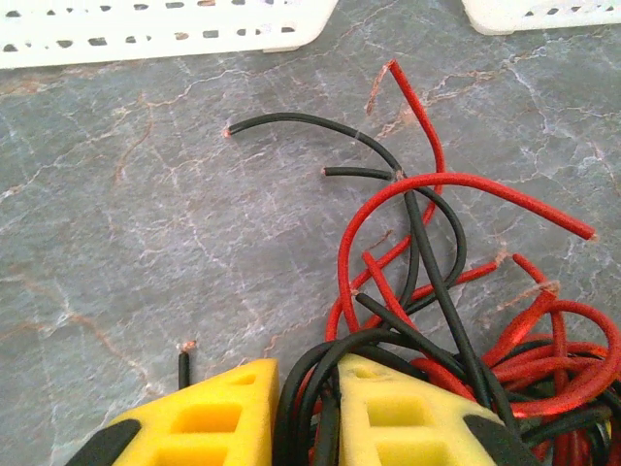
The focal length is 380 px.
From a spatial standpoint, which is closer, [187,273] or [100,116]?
[187,273]

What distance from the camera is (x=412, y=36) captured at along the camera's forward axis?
0.616 feet

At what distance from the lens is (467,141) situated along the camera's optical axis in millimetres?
164

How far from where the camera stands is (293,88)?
6.60 inches

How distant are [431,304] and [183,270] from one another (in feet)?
0.285

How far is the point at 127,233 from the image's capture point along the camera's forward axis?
13.4 cm

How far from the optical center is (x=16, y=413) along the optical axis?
0.110 metres

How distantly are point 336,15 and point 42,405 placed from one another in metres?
0.200

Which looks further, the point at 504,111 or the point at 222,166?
the point at 504,111

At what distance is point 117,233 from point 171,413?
87 mm

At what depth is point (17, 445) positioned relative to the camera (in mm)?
107

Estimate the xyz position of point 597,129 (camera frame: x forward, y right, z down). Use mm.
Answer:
(174, 134, -48)

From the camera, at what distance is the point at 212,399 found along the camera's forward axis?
2.82 inches

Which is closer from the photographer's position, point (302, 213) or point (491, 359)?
point (491, 359)

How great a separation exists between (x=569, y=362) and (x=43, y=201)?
175 mm

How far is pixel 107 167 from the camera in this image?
14.4cm

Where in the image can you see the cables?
(427, 194)

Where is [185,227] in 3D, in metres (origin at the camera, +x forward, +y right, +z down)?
(0.137, -0.043, -0.002)
